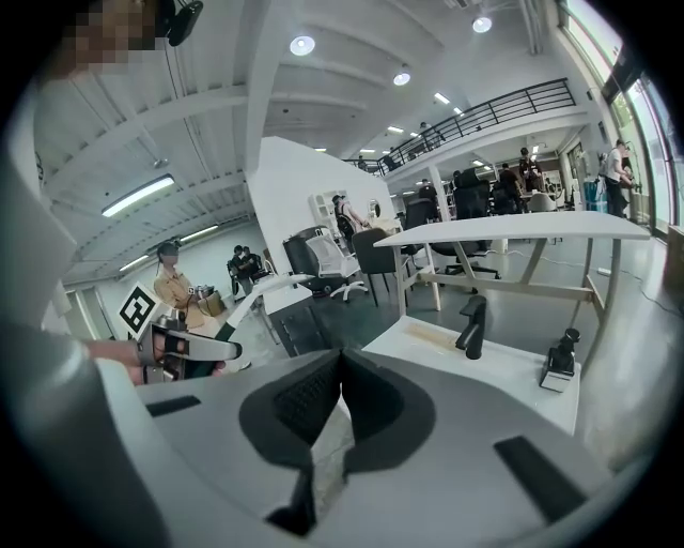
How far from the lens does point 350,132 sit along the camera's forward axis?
5401 millimetres

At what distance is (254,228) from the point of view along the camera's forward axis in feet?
14.734

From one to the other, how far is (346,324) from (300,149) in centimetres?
397.0

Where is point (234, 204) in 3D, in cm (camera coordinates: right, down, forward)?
(-284.2, -179.0, 367.1)

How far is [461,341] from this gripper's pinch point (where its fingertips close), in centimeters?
32.4

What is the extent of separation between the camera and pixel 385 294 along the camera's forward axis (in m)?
1.875

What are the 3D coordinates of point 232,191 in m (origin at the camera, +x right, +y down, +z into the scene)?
(-2.449, -1.825, 3.012)

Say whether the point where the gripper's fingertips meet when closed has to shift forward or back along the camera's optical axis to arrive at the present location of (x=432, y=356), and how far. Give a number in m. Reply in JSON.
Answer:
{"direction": "forward", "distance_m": 0.294}

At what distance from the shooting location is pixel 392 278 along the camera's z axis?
2275mm

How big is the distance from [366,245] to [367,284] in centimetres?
111.0

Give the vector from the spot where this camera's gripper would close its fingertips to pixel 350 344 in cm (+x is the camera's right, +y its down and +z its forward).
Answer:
(8.0, 54.2, 116.0)

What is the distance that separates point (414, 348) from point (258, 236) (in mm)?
5117

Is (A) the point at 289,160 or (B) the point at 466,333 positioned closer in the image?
(B) the point at 466,333

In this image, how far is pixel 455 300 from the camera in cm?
127.5

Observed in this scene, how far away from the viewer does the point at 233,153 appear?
6.121 feet

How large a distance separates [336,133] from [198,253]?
664.2cm

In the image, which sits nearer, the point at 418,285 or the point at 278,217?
the point at 418,285

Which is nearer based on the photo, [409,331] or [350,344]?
[409,331]

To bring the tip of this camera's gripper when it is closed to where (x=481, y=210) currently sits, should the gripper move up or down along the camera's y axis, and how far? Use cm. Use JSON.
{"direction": "up", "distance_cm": 65.5}

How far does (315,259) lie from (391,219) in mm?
3032

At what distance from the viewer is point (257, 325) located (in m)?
2.807

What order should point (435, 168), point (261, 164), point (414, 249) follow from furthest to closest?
point (435, 168), point (261, 164), point (414, 249)

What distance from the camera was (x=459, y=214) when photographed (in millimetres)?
1537

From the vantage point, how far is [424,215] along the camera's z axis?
177.4cm

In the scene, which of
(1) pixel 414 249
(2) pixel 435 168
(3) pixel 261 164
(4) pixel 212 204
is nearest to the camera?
(1) pixel 414 249

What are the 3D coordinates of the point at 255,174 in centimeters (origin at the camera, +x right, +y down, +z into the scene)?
(-145.7, -166.1, 233.2)

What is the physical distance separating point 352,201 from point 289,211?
171.0 cm
